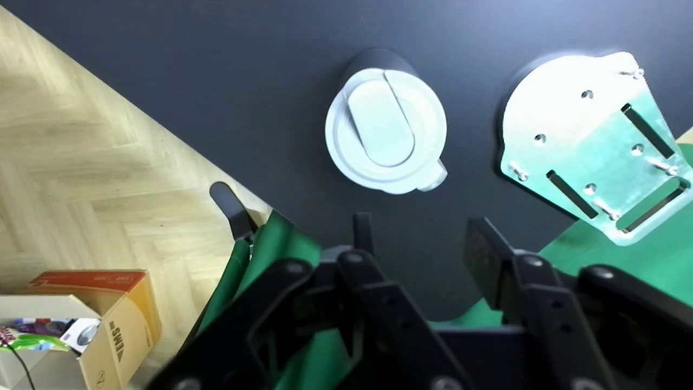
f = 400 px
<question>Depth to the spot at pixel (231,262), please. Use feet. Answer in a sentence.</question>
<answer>The camera is separated from the spot at pixel (231,262) by 2.8 feet.</answer>
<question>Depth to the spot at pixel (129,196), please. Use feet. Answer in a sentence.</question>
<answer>The camera is separated from the spot at pixel (129,196) by 4.6 feet.</answer>
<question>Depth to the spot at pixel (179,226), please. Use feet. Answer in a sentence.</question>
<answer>The camera is separated from the spot at pixel (179,226) by 4.7 feet.</answer>
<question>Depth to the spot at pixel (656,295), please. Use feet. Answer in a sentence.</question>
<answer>The camera is separated from the spot at pixel (656,295) by 0.4 feet.</answer>
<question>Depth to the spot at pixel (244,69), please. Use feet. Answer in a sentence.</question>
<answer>The camera is separated from the spot at pixel (244,69) by 1.6 feet.</answer>
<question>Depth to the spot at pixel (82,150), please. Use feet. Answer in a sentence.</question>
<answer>The camera is separated from the spot at pixel (82,150) by 4.4 feet.</answer>
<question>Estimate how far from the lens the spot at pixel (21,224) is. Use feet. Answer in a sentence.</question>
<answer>The scene depth at the spot at pixel (21,224) is 4.8 feet.</answer>
